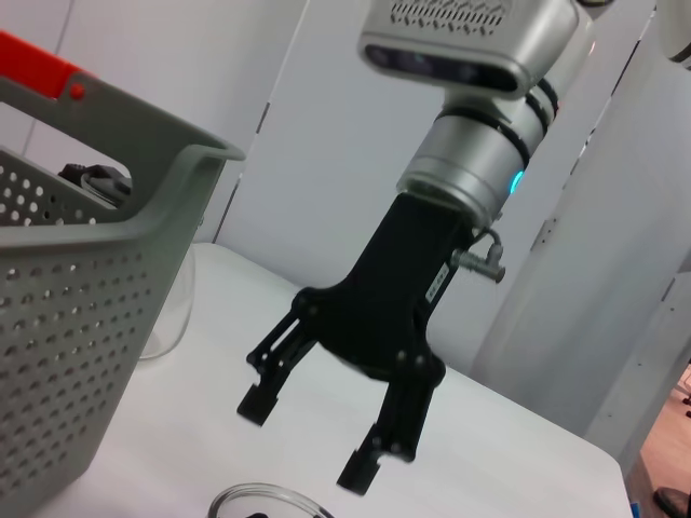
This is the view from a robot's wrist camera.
viewer distance to the spot at pixel x=314, y=42	84 cm
camera range to the white upright panel at x=606, y=314	88 cm
camera proximity the spot at pixel x=342, y=404 vs the spot at pixel x=184, y=501	the spot at pixel x=184, y=501
depth of the spot at pixel x=226, y=73	75 cm
Distance (the white upright panel at x=606, y=314, the spot at pixel x=439, y=425)	37 cm
